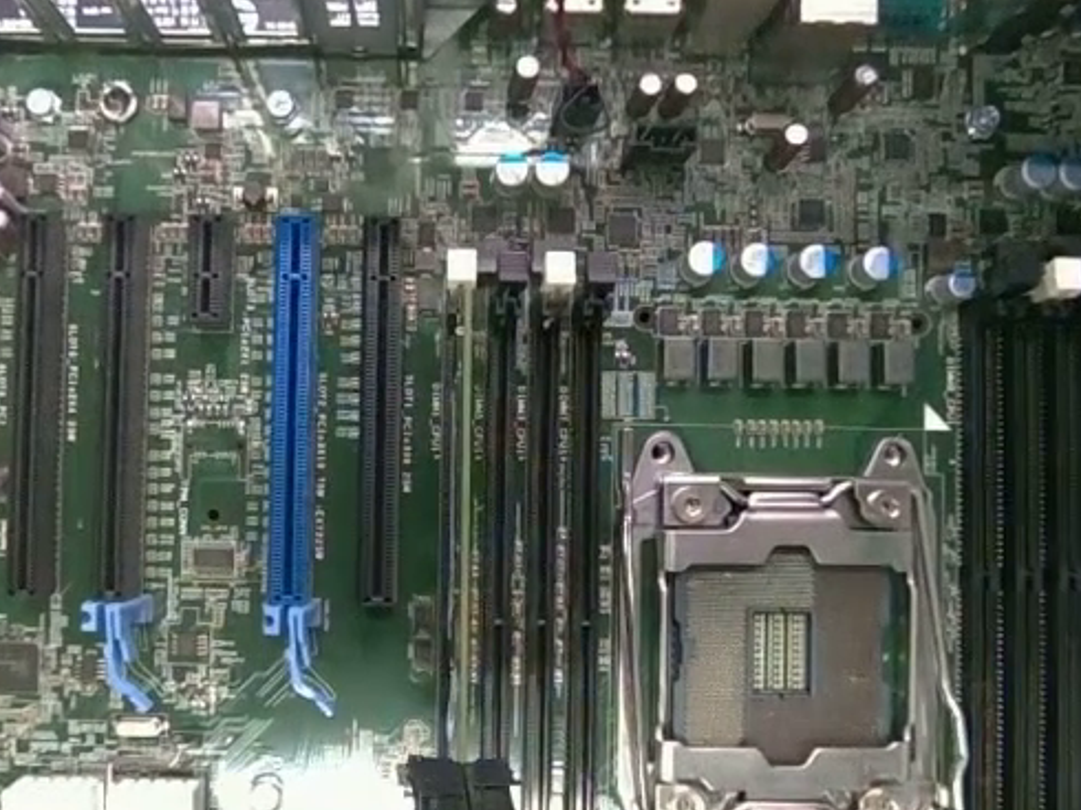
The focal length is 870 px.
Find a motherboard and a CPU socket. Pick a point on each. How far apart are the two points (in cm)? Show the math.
Motherboard: pixel (312, 422), depth ≈ 20.6 cm
CPU socket: pixel (786, 687), depth ≈ 20.4 cm
Offset in the image plane ≈ 12.8 cm
Depth offset = 20.6 - 20.4 = 0.2 cm
Total distance = √(offset in the image plane² + depth offset²) = √(12.8² + 0.2²) = 12.8 cm
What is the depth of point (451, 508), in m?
0.207
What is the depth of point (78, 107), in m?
0.211
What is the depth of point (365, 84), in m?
0.212
